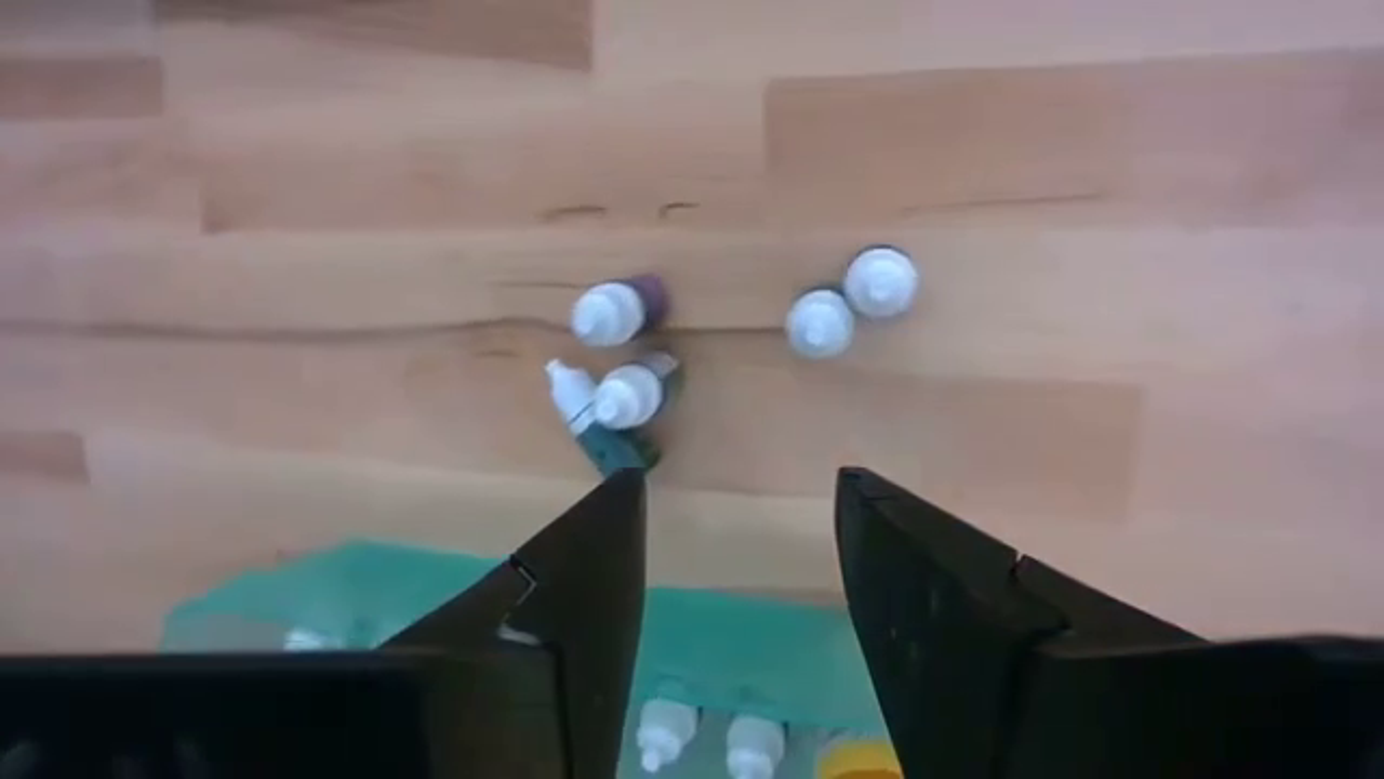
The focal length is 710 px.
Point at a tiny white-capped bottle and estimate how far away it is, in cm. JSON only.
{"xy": [664, 732], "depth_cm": 21.5}
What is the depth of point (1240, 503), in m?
0.199
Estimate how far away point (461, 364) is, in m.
0.254
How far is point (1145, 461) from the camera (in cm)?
20.3
